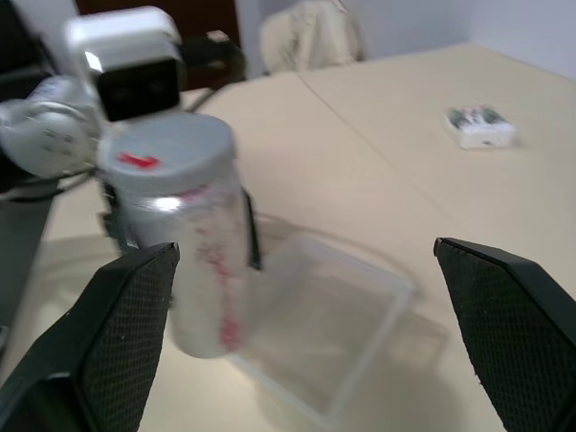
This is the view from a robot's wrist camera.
From the lens, the box seen at (x=334, y=345) is about 27.4 cm away.
From the lens, the jar seen at (x=194, y=249) is about 15.5 cm away.
From the lens, the spot at (x=343, y=127) is about 54.3 cm away.
From the lens, the spot at (x=333, y=17) is about 123.9 cm away.
From the lens, the spot at (x=232, y=367) is about 26.6 cm away.
From the lens, the spot at (x=241, y=243) is about 17.2 cm away.
